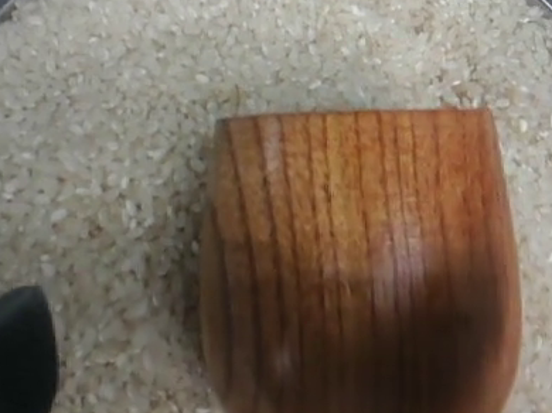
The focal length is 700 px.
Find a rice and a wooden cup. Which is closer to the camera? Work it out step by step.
Rice: pixel (132, 81), depth ≈ 19.5 cm
Wooden cup: pixel (358, 279), depth ≈ 12.9 cm
Depths: 12.9 < 19.5
Closer: wooden cup
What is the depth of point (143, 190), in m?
0.184
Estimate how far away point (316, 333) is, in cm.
13.0
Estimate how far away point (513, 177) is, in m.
0.209
